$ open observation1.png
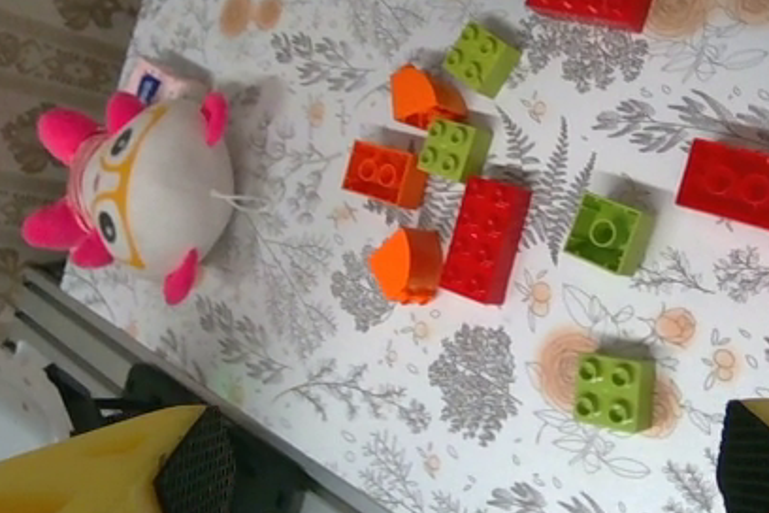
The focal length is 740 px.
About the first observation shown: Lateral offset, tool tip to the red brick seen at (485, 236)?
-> right 1.0 cm
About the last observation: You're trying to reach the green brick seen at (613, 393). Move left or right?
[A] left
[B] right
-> B
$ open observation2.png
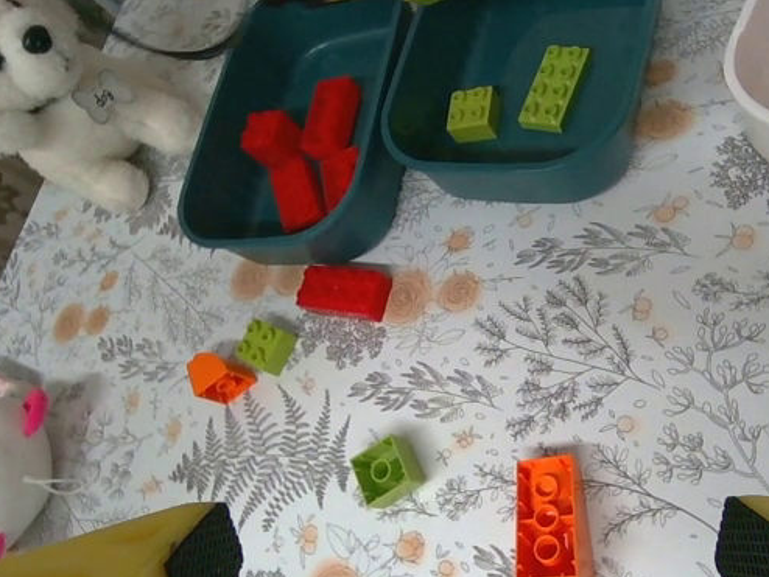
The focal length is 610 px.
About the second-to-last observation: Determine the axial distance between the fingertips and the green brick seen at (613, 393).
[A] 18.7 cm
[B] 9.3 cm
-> A
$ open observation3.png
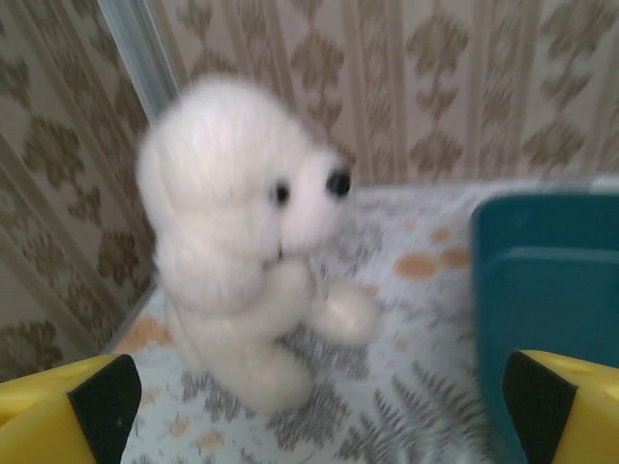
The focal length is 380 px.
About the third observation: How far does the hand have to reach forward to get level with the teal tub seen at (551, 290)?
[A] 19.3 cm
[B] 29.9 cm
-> A
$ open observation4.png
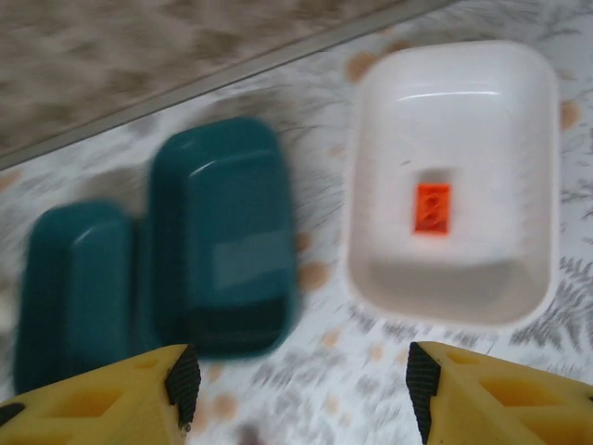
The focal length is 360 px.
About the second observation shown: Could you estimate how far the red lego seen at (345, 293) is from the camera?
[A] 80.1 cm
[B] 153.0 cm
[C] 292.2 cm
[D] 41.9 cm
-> D
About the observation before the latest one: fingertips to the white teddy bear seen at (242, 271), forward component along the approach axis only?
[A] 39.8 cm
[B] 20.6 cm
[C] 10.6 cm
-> C
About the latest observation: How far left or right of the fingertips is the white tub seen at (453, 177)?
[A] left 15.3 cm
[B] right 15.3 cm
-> B
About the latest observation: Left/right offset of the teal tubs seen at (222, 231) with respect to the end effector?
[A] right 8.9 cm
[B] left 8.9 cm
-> B
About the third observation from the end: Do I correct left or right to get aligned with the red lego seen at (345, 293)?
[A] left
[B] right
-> A
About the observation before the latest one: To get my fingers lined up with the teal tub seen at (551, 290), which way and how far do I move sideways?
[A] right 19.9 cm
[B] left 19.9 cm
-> A
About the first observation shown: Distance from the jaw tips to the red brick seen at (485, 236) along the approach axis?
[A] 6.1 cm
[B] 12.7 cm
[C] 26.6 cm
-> C
